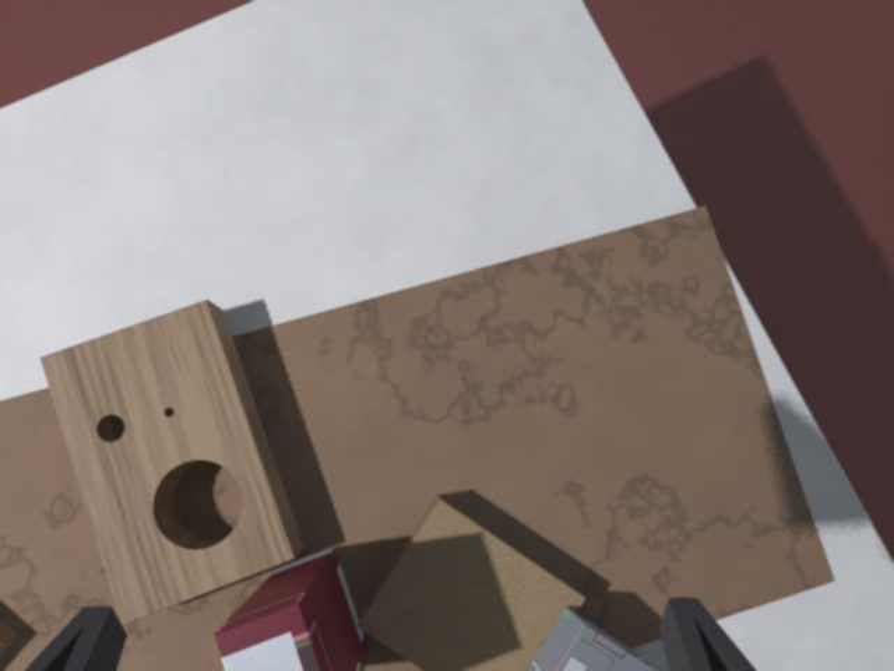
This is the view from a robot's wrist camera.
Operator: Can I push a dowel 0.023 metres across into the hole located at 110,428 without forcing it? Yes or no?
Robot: no
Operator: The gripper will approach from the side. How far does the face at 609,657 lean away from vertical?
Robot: 76 deg
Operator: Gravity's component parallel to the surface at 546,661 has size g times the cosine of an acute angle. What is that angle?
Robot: 14 deg
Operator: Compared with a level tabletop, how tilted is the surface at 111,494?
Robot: 0 deg
